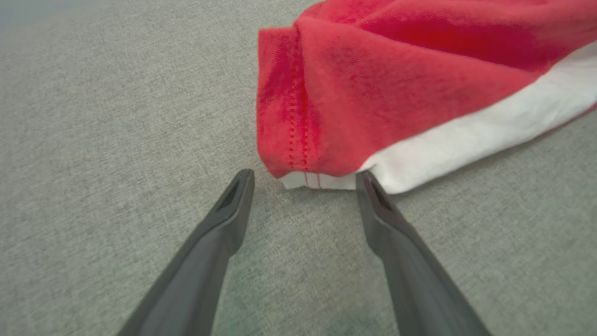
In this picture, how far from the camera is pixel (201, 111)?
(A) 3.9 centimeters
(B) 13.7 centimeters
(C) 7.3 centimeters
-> (B)
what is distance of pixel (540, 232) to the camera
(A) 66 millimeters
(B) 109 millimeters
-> (B)
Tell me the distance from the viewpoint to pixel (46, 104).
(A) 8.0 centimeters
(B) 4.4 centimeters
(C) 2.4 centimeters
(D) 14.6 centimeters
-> (D)
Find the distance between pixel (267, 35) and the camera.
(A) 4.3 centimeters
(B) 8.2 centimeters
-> (B)
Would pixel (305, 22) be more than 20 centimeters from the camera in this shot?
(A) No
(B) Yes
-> (A)
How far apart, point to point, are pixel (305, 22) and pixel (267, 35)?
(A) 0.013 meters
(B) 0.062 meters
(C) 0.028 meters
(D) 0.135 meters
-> (A)
